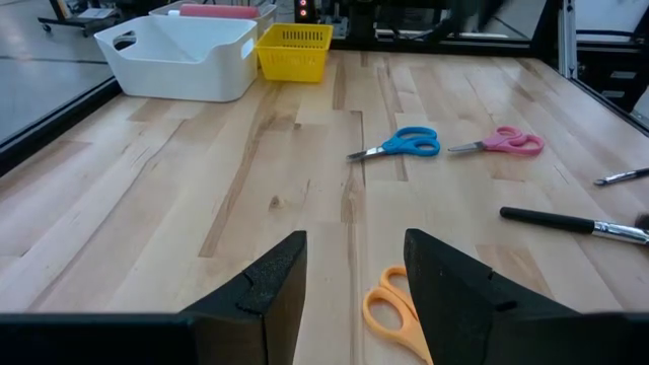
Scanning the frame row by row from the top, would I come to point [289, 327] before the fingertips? No
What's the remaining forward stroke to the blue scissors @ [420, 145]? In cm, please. 28.4 cm
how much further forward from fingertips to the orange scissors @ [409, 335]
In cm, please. 5.9 cm
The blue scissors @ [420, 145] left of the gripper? No
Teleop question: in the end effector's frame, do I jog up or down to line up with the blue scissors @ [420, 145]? Down
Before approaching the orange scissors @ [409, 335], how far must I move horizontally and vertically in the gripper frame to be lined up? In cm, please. Right 3.9 cm / down 9.8 cm
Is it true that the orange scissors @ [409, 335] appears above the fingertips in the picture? No
